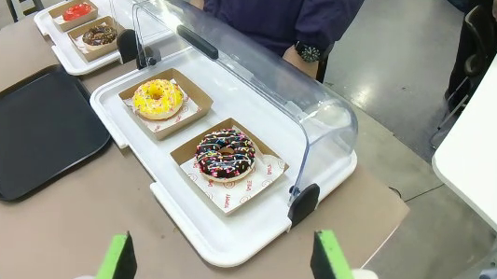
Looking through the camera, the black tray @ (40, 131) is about 63 cm away.
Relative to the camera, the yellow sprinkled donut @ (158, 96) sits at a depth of 64 cm.
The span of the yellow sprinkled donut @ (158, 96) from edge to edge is 9 cm.
